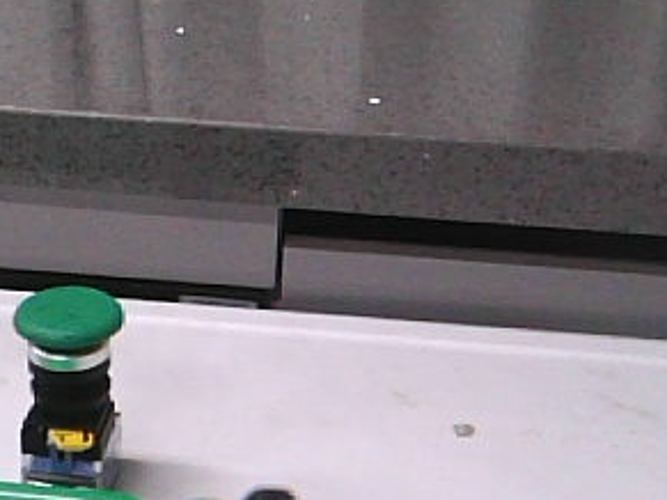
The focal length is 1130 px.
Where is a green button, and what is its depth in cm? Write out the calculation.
Position in the image: (67, 317)
Endpoints: (14, 319), (122, 319)
Size in pixels = 122 - 14 = 108 px
Real size ≈ 3.7 cm
Depth = focal length · real size / size in pixels = 1130 · 3.7 / 108 = 38.7 cm
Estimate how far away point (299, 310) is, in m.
0.57
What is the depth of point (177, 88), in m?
0.56
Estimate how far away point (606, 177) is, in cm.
50.1
